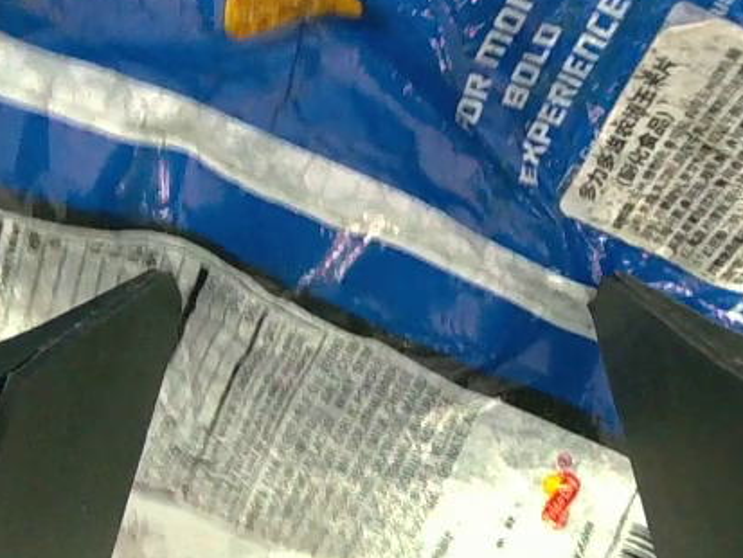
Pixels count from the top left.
**Tell me if the blue pack located at (x=322, y=18) is further right than the fingers. Format: JSON**
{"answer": false}

**Along the approach direction, how far is the blue pack located at (x=322, y=18) past the fingertips, in centimetres? Format: JSON**
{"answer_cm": 3.3}

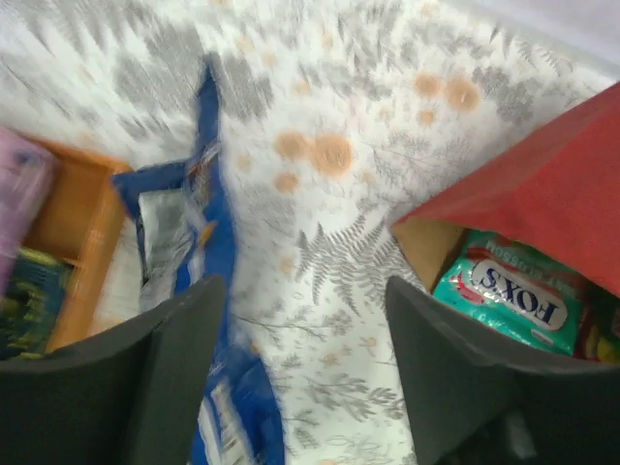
**Tell me if the teal pouch located at (x=507, y=285) is further right than the fingers. Format: JSON**
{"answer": true}

**Along the approach direction, how far is the teal pouch located at (x=507, y=285) past the fingertips, in centimetres? Format: JSON**
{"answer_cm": 10.8}

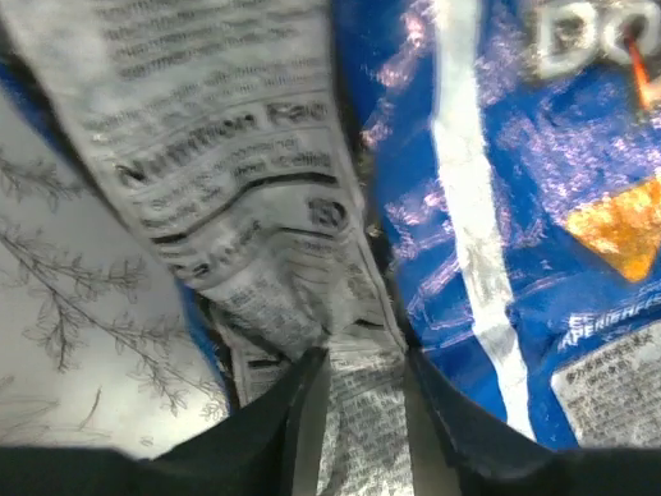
**Tell me if the blue pack located at (x=573, y=138) is further right than the fingers. Format: JSON**
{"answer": true}

**Along the approach direction, how far is the blue pack located at (x=573, y=138) past the fingertips, in centimetres? Format: JSON**
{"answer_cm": 2.9}

